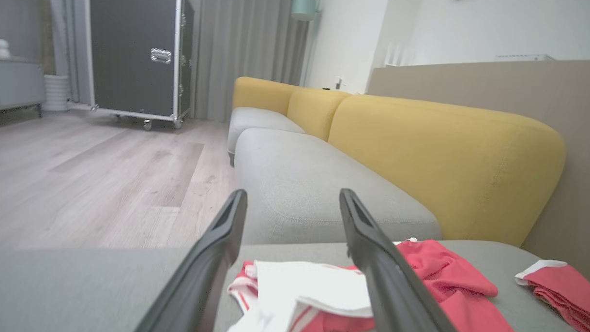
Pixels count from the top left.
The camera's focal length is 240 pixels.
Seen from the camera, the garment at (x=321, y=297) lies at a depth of 22 cm.
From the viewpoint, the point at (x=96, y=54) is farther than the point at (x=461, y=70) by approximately 81 cm.
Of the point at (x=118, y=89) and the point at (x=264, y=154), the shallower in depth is the point at (x=264, y=154).
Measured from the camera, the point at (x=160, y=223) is 96 cm away.
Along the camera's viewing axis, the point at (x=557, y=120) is 74 cm out.
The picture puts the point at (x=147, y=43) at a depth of 199 cm.
